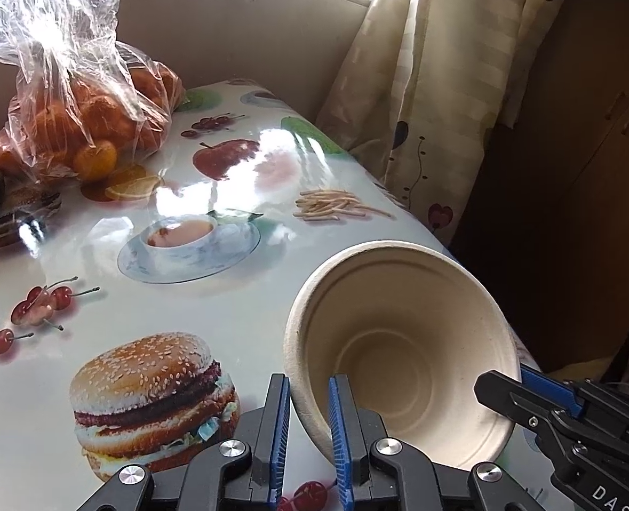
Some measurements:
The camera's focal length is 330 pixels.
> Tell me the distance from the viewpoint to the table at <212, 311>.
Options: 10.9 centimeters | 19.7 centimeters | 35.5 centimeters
19.7 centimeters
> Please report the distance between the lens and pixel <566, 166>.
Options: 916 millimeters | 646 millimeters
646 millimeters
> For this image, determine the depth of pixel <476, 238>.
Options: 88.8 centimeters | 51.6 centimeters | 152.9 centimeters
88.8 centimeters
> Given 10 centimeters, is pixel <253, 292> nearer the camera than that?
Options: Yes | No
No
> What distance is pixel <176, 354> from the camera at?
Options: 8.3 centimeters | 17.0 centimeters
17.0 centimeters
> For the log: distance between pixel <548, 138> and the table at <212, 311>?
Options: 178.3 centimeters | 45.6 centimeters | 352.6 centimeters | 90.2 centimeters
90.2 centimeters
